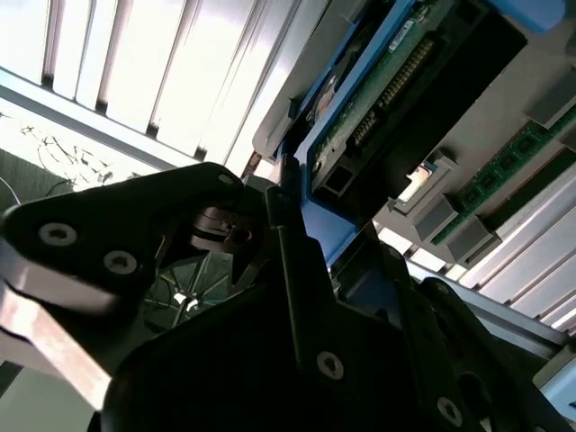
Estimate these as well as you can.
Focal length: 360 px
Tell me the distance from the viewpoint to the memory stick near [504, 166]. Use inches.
The depth is 9.7 in.

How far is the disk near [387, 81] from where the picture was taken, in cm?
The camera is 9.9 cm from the disk near [387, 81].

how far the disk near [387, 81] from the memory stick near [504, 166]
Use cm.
Looks like 19.2 cm.

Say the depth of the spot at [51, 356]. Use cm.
6.6 cm, roughly.

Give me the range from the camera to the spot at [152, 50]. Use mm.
Estimated at 241 mm.

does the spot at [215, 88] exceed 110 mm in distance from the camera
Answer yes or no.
yes

